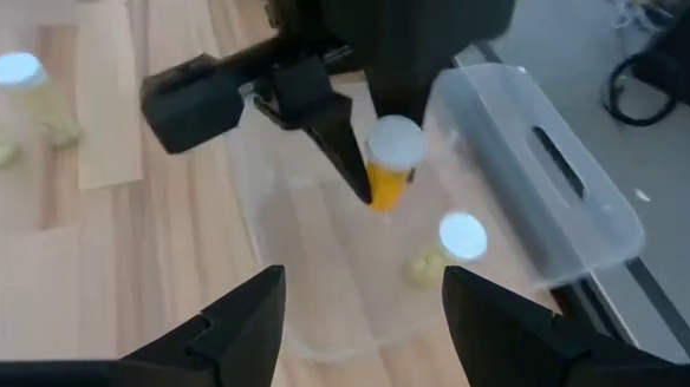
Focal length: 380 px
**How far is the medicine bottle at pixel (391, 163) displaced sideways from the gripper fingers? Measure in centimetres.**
1.6 cm to the right

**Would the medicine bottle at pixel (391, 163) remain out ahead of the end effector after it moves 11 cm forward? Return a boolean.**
false

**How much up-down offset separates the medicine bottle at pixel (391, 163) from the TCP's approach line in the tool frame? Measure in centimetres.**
1.6 cm up

